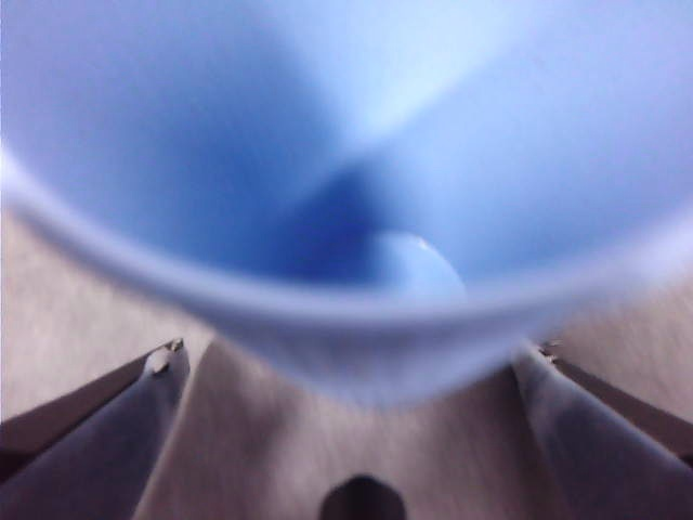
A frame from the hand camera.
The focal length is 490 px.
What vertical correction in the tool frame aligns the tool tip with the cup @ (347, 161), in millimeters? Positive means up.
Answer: 51
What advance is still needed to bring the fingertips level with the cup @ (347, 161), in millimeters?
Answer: 9
